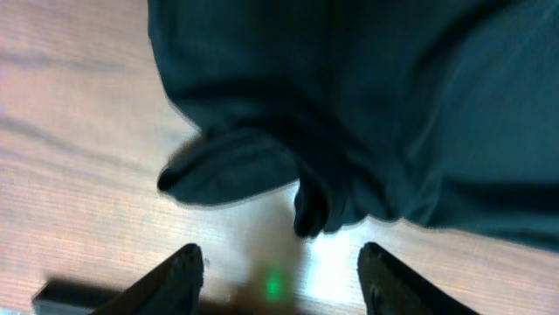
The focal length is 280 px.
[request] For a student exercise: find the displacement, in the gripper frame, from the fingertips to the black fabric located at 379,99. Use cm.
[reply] right by 5.7, then up by 3.0, then forward by 9.1
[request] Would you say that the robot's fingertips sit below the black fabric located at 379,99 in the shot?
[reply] yes
